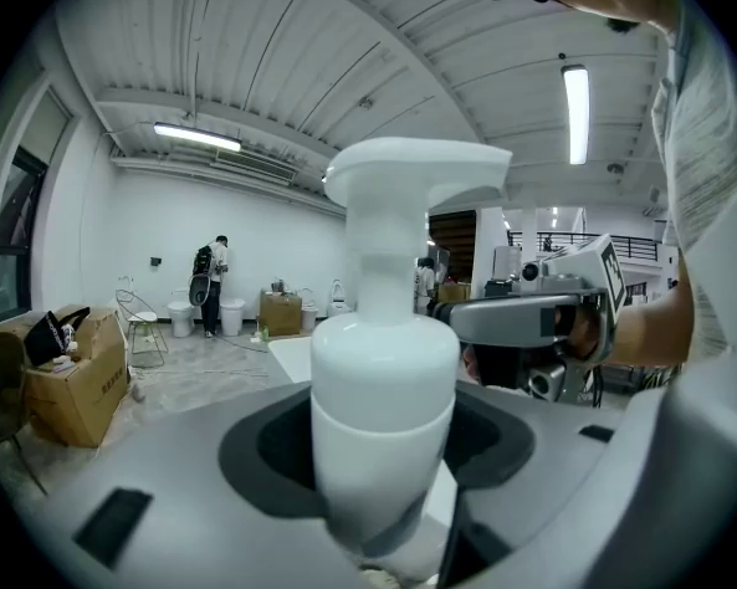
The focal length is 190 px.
Work out how far the spot at pixel (218, 352) is from the camera's viewpoint. In meters, please. Format: JSON
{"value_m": 2.22}
What is the Euclidean distance between the spot at pixel (523, 231) and the spot at pixel (247, 134) in meters? Format: JSON
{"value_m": 4.65}
distance camera the spot at pixel (247, 134)
In meters, please. Format: JSON
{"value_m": 2.03}
Would you say the spot at pixel (317, 180) lies more than 1.6 m from where the camera is? Format: JSON
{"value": true}
Find the real distance, not the image one, between the spot at pixel (221, 203) and the spot at pixel (218, 352). In meters, please. Format: JSON
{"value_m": 2.79}
Along the viewing direction, how far away is the spot at pixel (221, 203) in meters? Format: JSON
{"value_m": 2.93}
